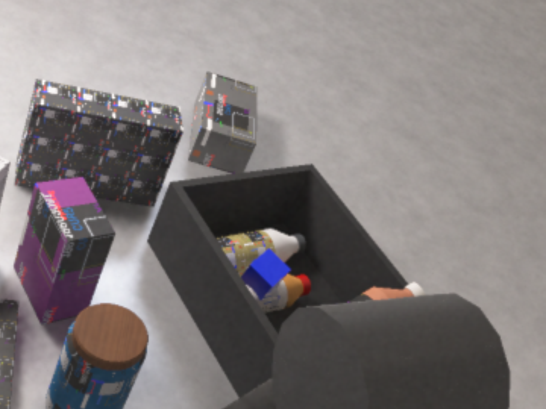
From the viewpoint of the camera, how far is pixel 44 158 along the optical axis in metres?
1.195

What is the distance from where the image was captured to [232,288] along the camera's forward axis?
1.075 metres

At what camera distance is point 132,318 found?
3.070ft

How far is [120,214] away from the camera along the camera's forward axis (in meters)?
1.259

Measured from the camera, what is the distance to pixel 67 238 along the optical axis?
97.1 centimetres

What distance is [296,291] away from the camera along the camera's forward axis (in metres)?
1.212

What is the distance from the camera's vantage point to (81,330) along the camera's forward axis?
2.946ft

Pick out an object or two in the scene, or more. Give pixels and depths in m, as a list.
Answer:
- box (97, 141): 1.190 m
- jar (96, 370): 0.890 m
